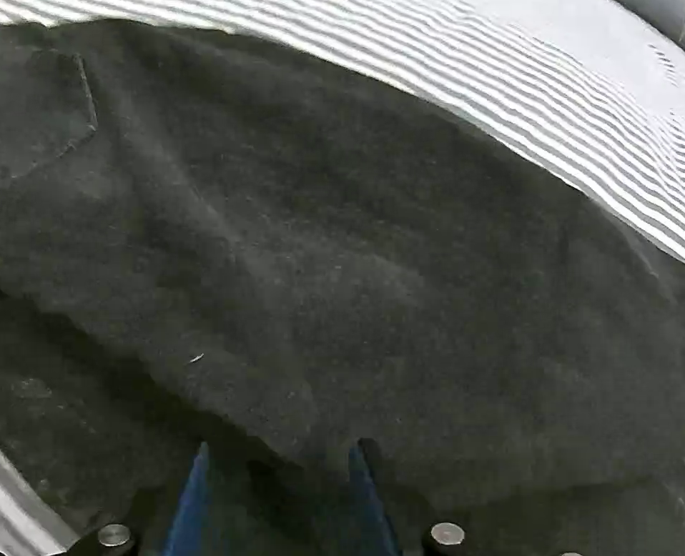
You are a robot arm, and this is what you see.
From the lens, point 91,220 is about 18.1 cm away.
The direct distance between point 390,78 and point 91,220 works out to 19.9 cm.
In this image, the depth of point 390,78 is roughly 26.6 cm.
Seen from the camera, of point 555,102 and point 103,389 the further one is point 555,102.
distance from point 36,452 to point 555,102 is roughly 39.6 cm
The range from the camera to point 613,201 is 25.5 cm.
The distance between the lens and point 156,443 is 14.4 cm.
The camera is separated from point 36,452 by 13.0 cm.
